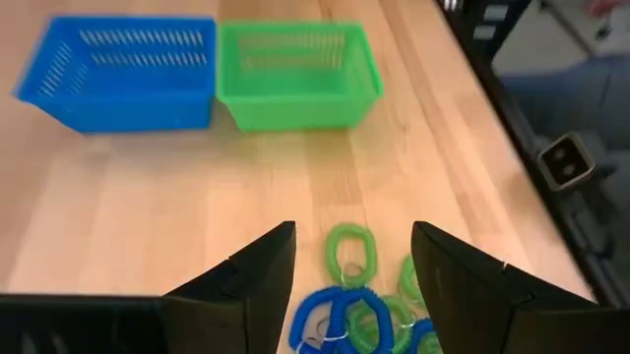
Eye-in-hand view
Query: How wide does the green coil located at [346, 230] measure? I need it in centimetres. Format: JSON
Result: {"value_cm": 4.5}
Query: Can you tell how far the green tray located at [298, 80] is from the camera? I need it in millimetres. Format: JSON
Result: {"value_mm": 373}
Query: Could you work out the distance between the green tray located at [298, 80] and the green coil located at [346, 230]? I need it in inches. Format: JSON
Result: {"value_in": 7.5}
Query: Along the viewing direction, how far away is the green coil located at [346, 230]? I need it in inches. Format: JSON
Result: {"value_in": 11.3}
